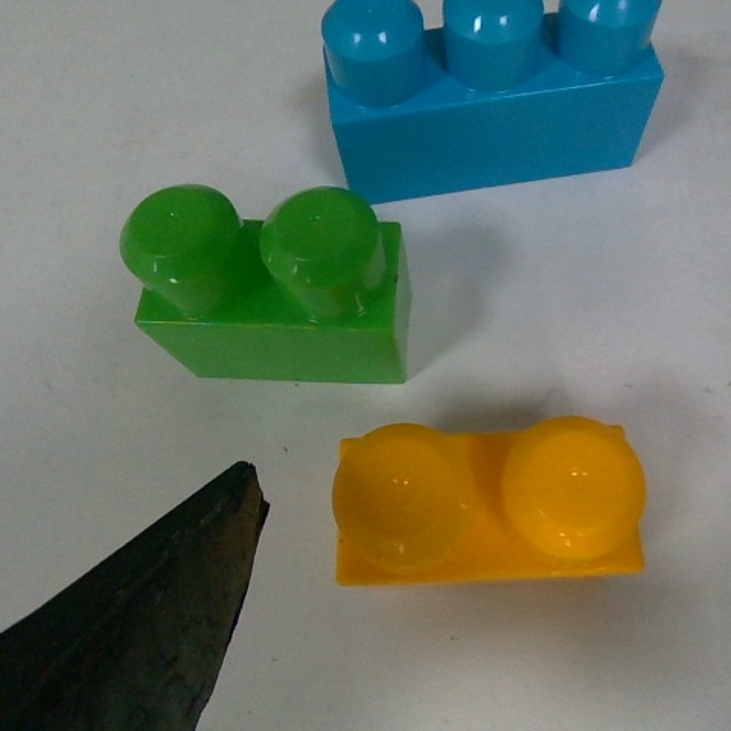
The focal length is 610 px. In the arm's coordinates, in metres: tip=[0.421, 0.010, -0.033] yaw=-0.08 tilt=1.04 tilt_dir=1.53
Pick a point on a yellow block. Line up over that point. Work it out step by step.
Yellow block: pixel (488, 504)
Going straight down, the gripper lands at: (506, 502)
Gap right in the image ≈ -0.003 m
Gap up in the image ≈ 0.004 m
Image right, in the arm's axes = (cos(yaw), sin(yaw)) = (cos(-0.08), sin(-0.08)) = (0.997, -0.080)
Image up, in the arm's axes = (-sin(yaw), cos(yaw)) = (0.080, 0.997)
Move = gap right * image right + gap up * image up = -0.003 * (0.997, -0.080) + 0.004 * (0.080, 0.997) = (-0.003, 0.004) m
Goal = tip + move = (0.421, 0.010) + (-0.003, 0.004) = (0.418, 0.014) m
Distance to move = sqrt((-0.003)^2 + 0.004^2) = 0.005 m
Lined up before moving (within 0.02 m)? 0.005 < 0.02, so yes
